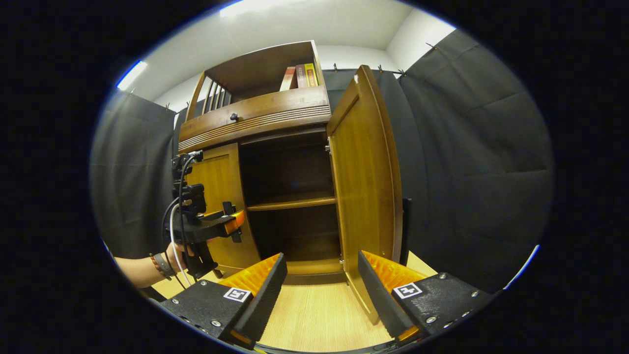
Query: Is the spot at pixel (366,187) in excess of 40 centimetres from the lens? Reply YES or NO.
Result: NO
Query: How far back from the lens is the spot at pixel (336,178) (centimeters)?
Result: 41.4 centimetres
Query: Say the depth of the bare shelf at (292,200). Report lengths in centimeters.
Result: 50.9 centimetres
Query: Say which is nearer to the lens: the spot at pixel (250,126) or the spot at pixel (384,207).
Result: the spot at pixel (384,207)
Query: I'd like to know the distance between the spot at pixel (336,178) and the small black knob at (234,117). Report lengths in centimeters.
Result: 38.4 centimetres
